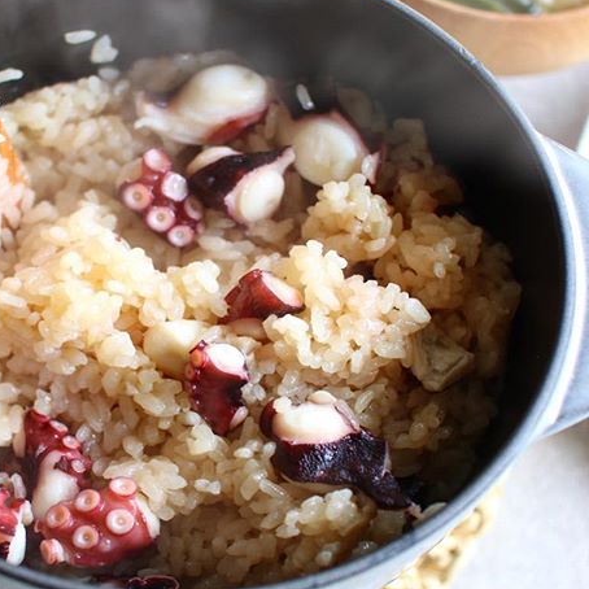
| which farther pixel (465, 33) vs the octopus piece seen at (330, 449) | Pixel (465, 33) |
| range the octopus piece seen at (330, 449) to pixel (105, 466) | 6 centimetres |
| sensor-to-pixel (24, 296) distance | 49 centimetres |
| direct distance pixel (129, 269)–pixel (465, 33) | 16 centimetres |
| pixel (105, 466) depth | 48 centimetres |
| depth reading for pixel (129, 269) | 49 centimetres |
